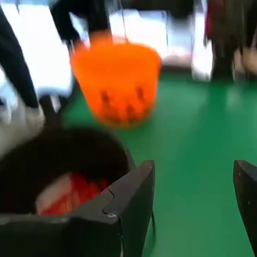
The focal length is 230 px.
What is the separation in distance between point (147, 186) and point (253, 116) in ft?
1.635

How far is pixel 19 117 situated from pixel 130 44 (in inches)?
12.15

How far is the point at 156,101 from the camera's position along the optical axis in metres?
0.567

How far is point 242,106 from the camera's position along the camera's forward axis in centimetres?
52.5

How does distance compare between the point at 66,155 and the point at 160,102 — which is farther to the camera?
the point at 160,102

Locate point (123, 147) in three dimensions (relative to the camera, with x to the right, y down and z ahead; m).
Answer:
(-0.006, 0.025, 0.300)

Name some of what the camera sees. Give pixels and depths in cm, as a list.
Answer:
- black bucket (49, 186): 37.3 cm

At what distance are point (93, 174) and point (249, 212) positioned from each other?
327 mm

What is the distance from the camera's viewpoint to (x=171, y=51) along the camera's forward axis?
0.722 meters

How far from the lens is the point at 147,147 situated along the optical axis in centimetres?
46.6

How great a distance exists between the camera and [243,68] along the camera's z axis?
580mm

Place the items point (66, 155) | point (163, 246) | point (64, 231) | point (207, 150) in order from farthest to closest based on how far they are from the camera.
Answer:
point (207, 150), point (66, 155), point (163, 246), point (64, 231)

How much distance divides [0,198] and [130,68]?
1.172 feet

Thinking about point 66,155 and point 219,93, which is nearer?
point 66,155

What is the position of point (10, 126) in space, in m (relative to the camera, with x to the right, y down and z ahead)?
(-0.258, -0.004, 0.561)

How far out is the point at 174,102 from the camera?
1.840 feet

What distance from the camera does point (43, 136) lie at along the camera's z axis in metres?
0.334

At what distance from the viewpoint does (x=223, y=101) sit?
545mm
